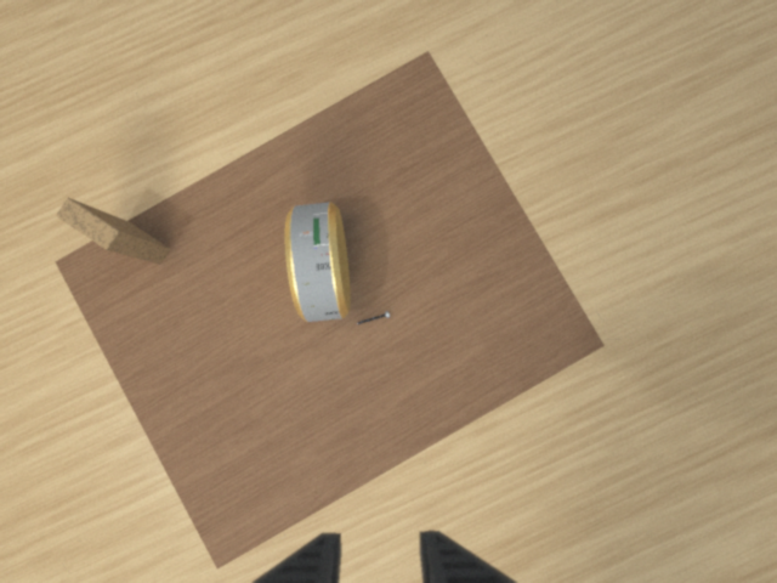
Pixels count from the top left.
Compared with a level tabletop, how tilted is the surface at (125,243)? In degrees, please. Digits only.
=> 90
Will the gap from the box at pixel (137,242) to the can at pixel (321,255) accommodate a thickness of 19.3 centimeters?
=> no
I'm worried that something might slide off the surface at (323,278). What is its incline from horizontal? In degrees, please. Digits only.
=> 23
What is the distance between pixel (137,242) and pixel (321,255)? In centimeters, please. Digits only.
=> 14.0
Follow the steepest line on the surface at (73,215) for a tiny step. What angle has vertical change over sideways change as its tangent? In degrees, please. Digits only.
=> 0
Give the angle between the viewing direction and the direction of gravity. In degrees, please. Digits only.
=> 4
